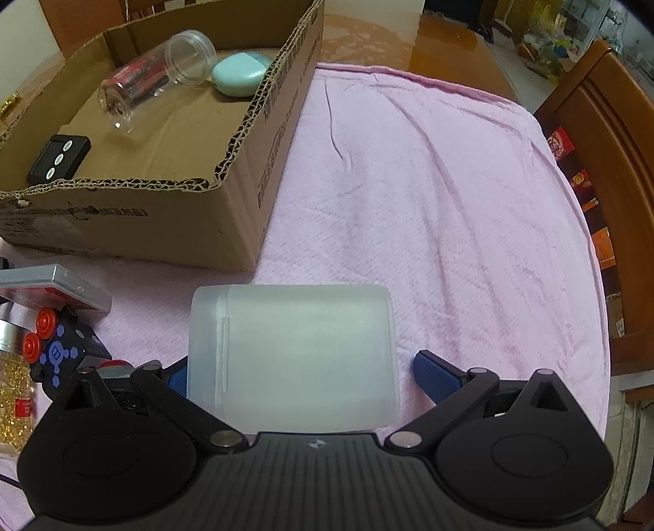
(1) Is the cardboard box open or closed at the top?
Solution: Open
(2) Please report the distance between the lens and the frosted plastic container at column 294, row 360. Report lengths in millimetres. Roughly is fine.
Solution: 110 mm.
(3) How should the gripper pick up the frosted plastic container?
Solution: Grip its opposite sides gently, without squeezing hard
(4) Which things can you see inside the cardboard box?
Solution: A clear jar, a light teal rounded object and a black item with white dots
